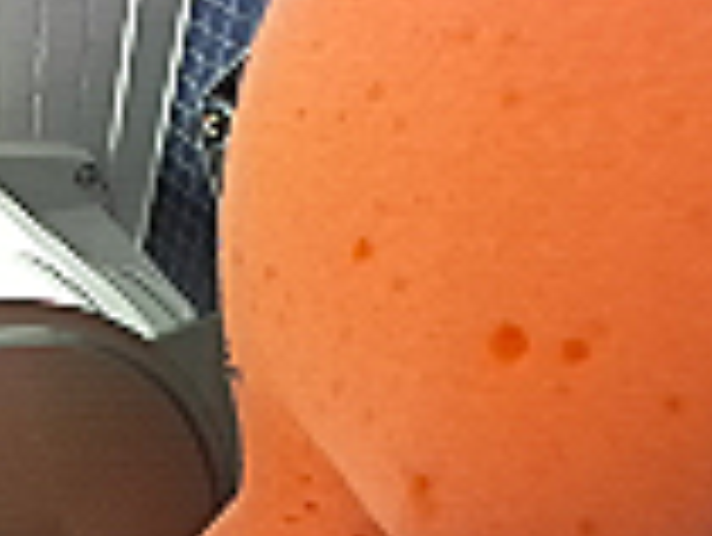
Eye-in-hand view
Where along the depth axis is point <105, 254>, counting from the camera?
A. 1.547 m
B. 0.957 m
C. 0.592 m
B
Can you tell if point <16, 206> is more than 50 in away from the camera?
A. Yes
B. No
B
